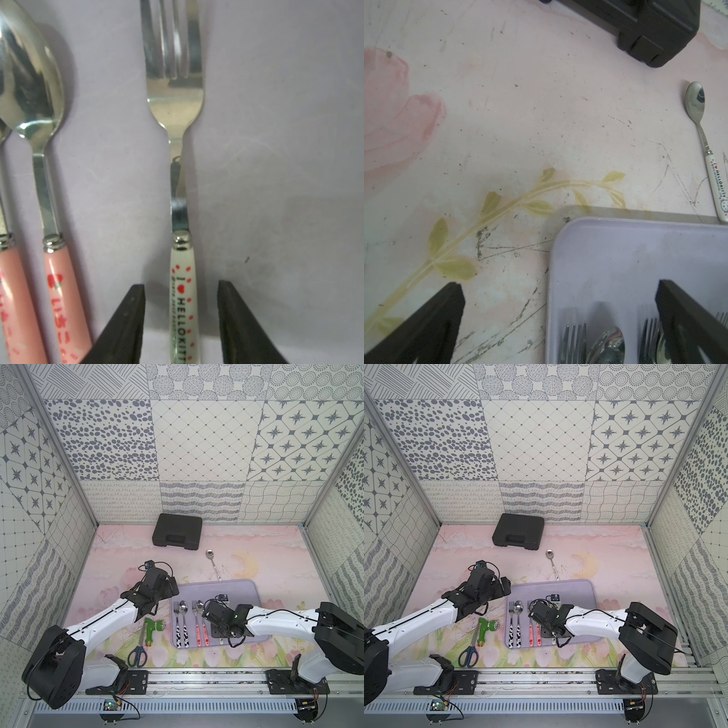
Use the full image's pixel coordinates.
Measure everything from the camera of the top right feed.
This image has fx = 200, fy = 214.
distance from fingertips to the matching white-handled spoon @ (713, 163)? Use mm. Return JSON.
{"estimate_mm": 268}

